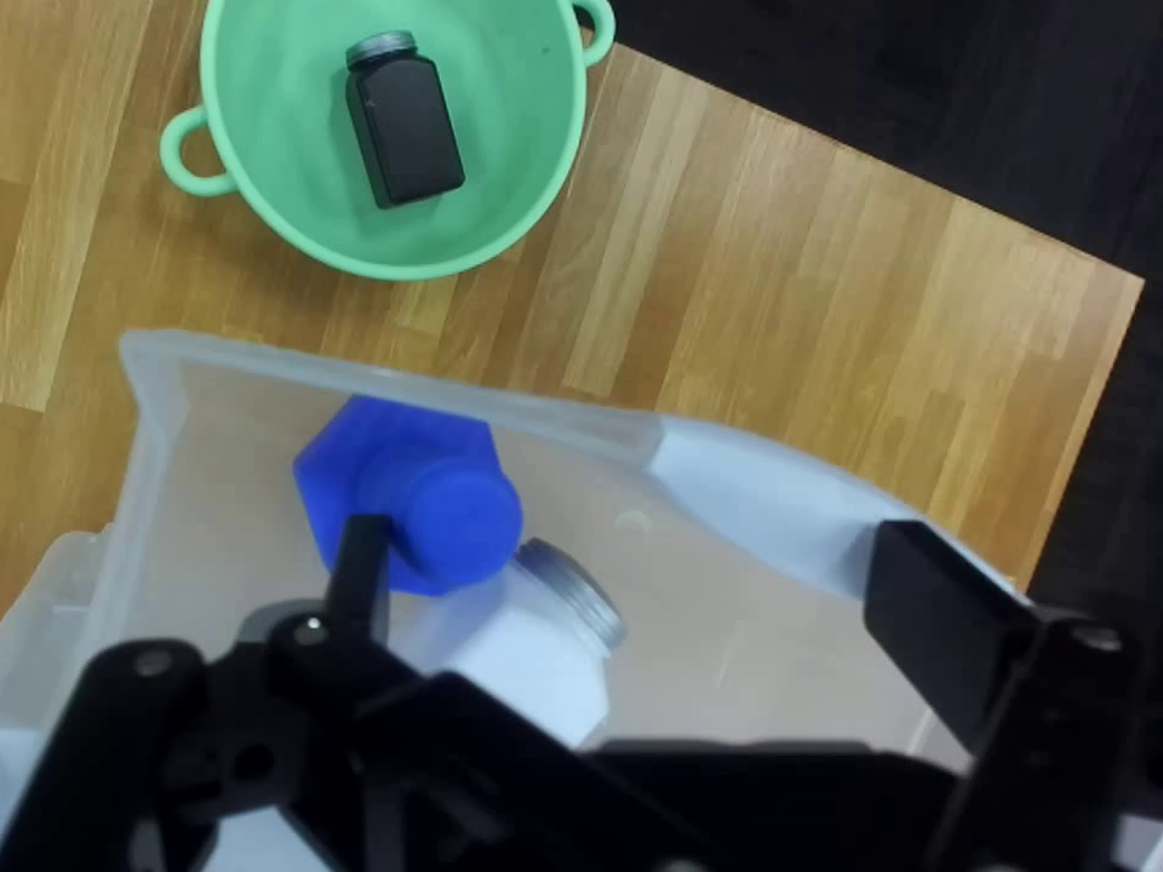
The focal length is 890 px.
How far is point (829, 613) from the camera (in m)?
0.25
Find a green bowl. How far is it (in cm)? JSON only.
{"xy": [523, 120], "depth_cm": 41.0}
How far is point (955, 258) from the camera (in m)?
0.51
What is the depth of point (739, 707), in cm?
24.5
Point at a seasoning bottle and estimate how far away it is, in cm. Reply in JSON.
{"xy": [530, 660], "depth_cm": 18.0}
